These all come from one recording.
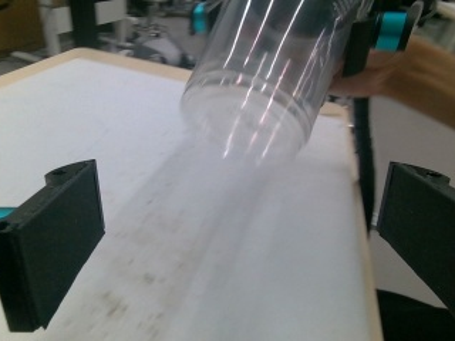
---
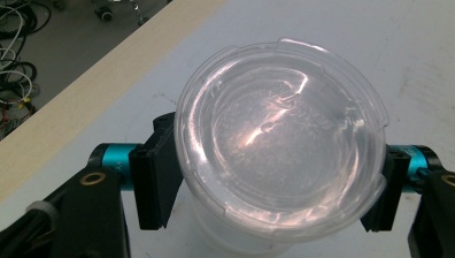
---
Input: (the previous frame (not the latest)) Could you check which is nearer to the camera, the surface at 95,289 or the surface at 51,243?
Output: the surface at 51,243
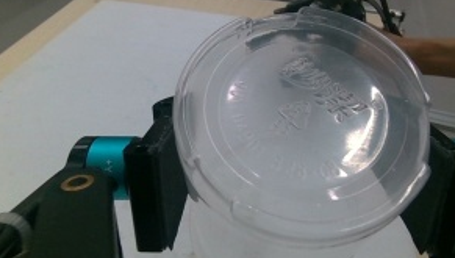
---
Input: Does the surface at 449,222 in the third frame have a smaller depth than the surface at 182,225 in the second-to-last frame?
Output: yes
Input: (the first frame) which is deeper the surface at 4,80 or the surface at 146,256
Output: the surface at 4,80
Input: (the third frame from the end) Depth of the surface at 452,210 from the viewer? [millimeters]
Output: 75 millimeters
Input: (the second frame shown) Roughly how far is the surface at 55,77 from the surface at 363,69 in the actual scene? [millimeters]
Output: 1179 millimeters
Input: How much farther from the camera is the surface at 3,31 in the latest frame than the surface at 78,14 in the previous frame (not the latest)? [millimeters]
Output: 571 millimeters
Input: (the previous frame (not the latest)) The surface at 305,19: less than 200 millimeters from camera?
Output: no
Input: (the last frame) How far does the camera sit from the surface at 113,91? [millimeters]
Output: 441 millimeters
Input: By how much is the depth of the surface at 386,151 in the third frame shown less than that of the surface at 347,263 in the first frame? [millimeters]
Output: 192 millimeters
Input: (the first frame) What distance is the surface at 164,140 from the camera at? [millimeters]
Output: 388 millimeters
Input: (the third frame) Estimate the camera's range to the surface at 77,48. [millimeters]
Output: 509 millimeters
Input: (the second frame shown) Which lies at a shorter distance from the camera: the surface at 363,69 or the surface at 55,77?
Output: the surface at 363,69
